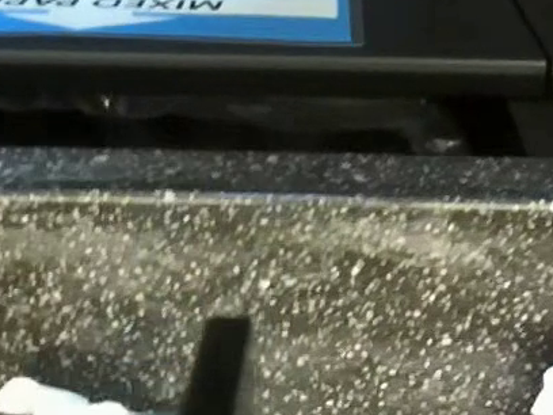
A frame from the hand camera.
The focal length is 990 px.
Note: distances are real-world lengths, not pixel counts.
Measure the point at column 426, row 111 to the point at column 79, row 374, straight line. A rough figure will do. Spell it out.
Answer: Twenty-three centimetres.
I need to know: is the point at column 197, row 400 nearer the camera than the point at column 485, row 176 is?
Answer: Yes.
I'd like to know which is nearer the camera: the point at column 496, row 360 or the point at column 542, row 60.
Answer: The point at column 496, row 360.
